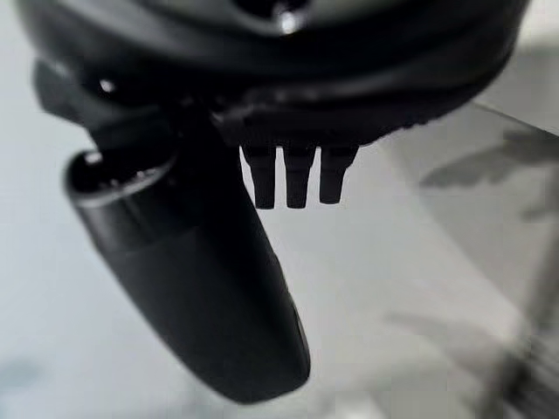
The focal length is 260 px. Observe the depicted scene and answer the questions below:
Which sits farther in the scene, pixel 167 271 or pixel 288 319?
pixel 288 319

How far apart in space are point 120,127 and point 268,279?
0.06m

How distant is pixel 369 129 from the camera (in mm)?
78

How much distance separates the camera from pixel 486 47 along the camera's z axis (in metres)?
0.08

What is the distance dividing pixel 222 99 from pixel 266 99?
0.034ft

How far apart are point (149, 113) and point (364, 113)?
52 millimetres

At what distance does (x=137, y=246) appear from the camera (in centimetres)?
6.6

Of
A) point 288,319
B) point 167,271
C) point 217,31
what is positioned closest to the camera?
point 217,31

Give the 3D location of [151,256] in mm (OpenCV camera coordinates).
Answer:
(-33, 10, 69)

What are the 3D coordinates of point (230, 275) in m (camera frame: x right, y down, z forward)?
(-0.014, 0.017, 0.076)

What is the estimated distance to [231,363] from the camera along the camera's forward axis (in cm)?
9.7

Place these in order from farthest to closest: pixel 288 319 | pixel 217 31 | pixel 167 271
1. pixel 288 319
2. pixel 167 271
3. pixel 217 31

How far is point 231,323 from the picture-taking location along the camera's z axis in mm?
85

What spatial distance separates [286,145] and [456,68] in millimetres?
48

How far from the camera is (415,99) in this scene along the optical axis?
67mm

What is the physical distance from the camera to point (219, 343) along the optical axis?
3.52 inches

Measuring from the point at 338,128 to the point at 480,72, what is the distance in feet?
0.18

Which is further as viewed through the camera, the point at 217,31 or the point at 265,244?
the point at 265,244

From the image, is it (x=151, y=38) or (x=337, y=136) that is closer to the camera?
(x=151, y=38)

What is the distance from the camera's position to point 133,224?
64mm

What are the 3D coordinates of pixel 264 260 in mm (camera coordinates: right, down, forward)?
(-5, 14, 85)

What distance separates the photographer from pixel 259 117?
6.5cm

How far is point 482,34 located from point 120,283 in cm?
11.9
